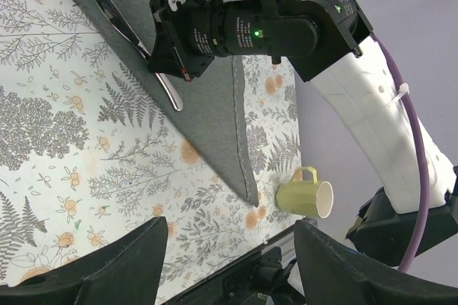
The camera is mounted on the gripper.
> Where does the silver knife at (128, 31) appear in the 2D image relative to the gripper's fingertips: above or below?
Above.
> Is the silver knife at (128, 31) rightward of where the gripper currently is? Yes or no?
No.
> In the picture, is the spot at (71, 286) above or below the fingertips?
Below.
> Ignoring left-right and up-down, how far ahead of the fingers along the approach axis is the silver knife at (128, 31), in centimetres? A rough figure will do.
36 cm.
